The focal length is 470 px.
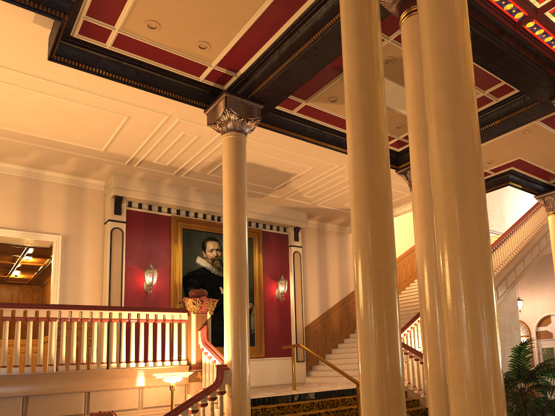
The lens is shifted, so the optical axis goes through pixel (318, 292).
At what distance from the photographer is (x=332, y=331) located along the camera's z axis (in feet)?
46.6

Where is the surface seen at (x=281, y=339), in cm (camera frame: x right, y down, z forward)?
(-89, 130, 1274)

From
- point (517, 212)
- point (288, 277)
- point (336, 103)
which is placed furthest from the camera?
point (517, 212)

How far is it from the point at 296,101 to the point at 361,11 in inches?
146

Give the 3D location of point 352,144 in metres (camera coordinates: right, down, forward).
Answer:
(0.30, -1.21, 3.88)

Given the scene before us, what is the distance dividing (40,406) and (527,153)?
9.93 metres

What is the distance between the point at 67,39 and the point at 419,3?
464 centimetres

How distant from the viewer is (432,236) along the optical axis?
167 inches

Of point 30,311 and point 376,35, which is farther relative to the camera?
point 30,311

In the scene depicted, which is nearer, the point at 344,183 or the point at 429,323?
the point at 429,323

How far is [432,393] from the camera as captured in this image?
13.5 feet

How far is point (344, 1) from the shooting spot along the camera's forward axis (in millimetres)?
4077

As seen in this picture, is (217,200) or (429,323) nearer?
(429,323)

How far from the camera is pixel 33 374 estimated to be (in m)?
5.96

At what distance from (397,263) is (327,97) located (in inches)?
381

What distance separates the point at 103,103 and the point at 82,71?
1.56 meters

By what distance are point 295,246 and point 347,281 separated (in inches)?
94.7

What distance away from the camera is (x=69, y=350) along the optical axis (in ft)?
31.8

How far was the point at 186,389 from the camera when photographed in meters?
7.25

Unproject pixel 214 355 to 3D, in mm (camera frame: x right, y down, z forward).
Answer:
(-1462, 930, 6935)

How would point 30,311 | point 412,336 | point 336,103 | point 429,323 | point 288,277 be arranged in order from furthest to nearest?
1. point 288,277
2. point 412,336
3. point 336,103
4. point 30,311
5. point 429,323

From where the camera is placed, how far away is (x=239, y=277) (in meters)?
6.52

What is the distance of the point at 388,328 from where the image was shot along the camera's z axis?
11.8 ft
